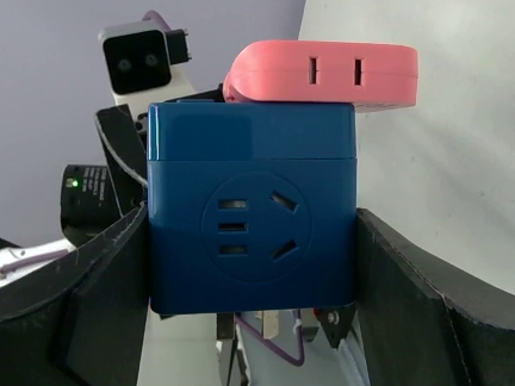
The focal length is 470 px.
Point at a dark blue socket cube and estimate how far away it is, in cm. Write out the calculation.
Location: (253, 179)
Edge pixels: (252, 103), (252, 310)
Size in pixels = 310 - 103 = 207 px
Real size ≈ 5.7 cm
Distance from the camera = focal length × real size / size in pixels = 470 × 5.7 / 207 = 12.9 cm
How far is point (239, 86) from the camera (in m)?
0.125
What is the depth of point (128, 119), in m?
0.288
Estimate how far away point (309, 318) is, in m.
0.569
